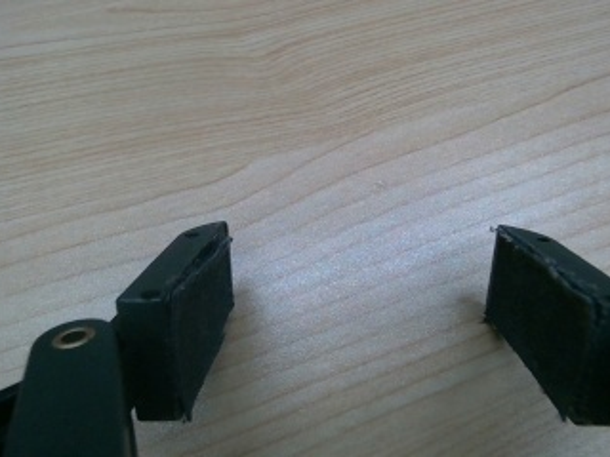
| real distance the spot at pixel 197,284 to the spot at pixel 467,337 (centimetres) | 7 |
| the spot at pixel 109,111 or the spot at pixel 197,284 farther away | spot at pixel 109,111 |
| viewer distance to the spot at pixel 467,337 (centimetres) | 10 |
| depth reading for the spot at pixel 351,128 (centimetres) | 14 |
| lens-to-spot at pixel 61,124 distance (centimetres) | 14 |
